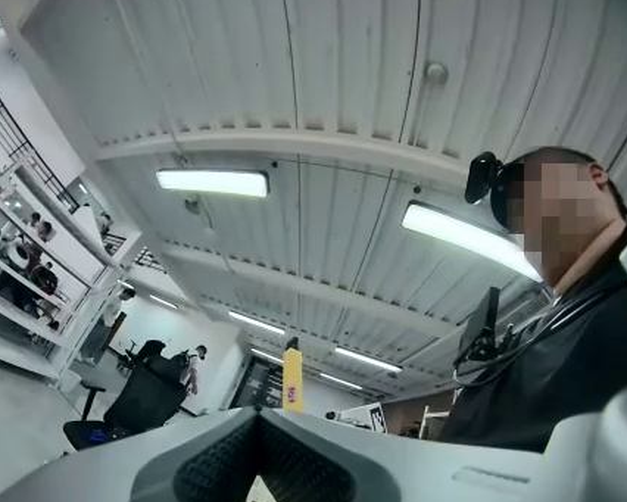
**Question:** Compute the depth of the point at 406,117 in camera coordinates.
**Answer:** 4.6 ft

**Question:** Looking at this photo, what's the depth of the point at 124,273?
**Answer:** 8.1 ft

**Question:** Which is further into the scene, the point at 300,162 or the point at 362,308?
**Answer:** the point at 362,308

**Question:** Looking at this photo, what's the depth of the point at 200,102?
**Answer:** 5.2 ft

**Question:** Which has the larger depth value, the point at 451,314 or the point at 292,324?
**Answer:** the point at 292,324

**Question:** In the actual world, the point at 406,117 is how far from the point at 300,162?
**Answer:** 2.8 ft

